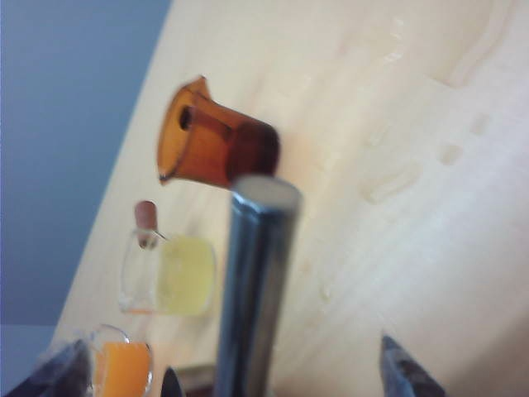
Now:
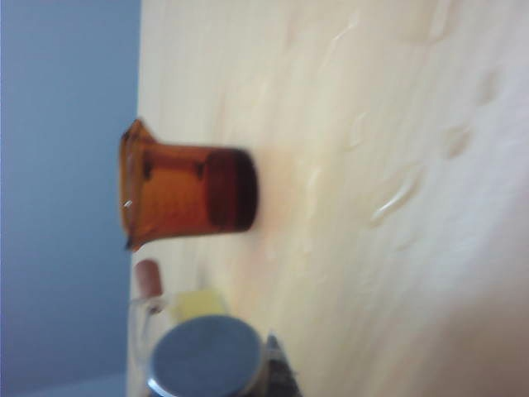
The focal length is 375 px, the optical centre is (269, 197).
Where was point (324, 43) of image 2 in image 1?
[369, 62]
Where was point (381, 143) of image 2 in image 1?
[395, 145]
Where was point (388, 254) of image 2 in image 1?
[378, 224]
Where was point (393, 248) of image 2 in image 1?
[384, 220]
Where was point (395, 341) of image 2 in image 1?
[367, 284]
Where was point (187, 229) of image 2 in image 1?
[212, 177]
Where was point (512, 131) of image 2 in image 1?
[486, 155]
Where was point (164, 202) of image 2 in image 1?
[204, 149]
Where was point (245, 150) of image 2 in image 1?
[272, 129]
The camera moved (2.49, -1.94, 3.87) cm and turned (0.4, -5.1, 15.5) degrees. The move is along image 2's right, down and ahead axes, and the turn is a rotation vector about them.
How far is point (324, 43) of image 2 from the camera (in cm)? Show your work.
In image 1: (369, 62)
Lens distortion: small
Without the rotation = (369, 62) rotated by (-0.4, 5.1, -15.5) degrees = (364, 35)
Parallax in x = 364 - 324 = 40 px
Pixels from centre = 364 - 269 = 95 px
Depth = (focal length * move right - pixels from centre * move ahead) / parallax = (375 * 2.49 - 95 * 3.87) / 40 = (933.75 - 367.65) / 40 = 566.1 / 40 = 14.2 cm
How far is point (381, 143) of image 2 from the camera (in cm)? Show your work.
In image 1: (395, 145)
Lens distortion: small
Without the rotation = (395, 145) rotated by (-0.4, 5.1, -15.5) degrees = (414, 109)
Parallax in y = 109 - 143 = -34 px
Pixels from centre = 109 - 197 = -88 px
Depth = (focal length * move down - pixels from centre * move ahead) / parallax = (375 * (-1.94) - (-88) * 3.87) / (-34) = (-727.5 - (-340.56)) / (-34) = -386.94 / (-34) = 11.4 cm
